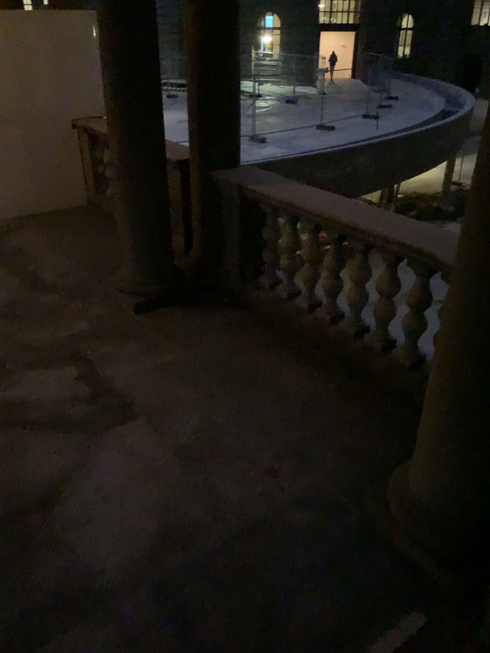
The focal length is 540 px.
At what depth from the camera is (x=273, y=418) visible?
315 cm

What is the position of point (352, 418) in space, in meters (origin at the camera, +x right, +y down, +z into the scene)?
(0.63, 0.57, 3.13)

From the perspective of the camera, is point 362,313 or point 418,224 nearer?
point 418,224

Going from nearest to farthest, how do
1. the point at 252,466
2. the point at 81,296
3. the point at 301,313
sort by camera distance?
the point at 252,466
the point at 301,313
the point at 81,296

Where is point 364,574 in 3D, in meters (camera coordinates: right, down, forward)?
(0.50, 1.05, 2.24)

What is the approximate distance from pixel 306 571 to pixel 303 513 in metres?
0.31

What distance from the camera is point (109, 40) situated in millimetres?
3494

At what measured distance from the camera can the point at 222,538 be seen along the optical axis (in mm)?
2396

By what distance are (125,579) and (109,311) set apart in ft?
7.91

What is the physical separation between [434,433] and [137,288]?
2851 mm

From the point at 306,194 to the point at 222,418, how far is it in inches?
62.9

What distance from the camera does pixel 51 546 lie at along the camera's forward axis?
236 cm

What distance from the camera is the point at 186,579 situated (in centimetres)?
221

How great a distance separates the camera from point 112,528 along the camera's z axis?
245 cm

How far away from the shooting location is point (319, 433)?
119 inches

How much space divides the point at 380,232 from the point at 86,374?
6.65 ft

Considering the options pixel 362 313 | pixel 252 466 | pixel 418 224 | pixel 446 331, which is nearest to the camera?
pixel 446 331

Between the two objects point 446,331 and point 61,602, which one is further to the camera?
point 61,602

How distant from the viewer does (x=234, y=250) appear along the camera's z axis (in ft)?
14.2

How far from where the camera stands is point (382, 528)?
2.41 m

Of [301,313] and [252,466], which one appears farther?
[301,313]

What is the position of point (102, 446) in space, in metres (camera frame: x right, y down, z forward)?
(-0.77, 0.69, 2.92)

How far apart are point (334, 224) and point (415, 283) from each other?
0.61 meters
